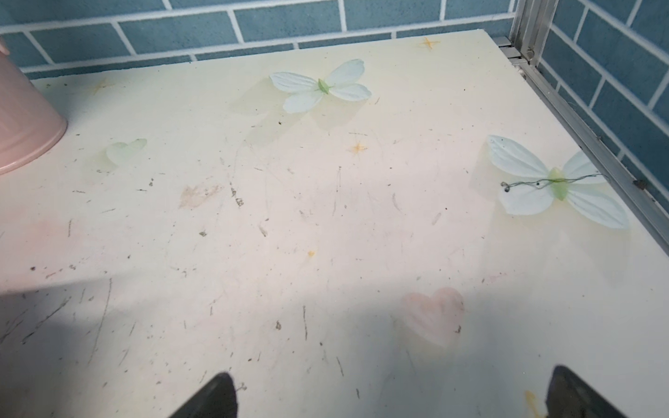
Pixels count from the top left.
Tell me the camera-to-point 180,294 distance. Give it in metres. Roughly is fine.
Along the camera's viewing axis, point 180,294 is 0.21 meters out.

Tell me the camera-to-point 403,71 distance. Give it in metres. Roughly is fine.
Along the camera's viewing axis, point 403,71 is 0.35 meters out.

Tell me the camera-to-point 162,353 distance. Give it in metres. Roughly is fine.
Along the camera's viewing axis, point 162,353 is 0.19 meters out.

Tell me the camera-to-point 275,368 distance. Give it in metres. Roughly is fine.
Along the camera's viewing axis, point 275,368 is 0.18 meters out.

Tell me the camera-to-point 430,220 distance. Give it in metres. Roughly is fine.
Along the camera's viewing axis, point 430,220 is 0.22 meters out.

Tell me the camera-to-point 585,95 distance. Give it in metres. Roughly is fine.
Along the camera's viewing axis, point 585,95 is 0.31 meters out.

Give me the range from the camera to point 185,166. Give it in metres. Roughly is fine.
From the viewpoint of this photo, point 185,166 is 0.29 meters away.

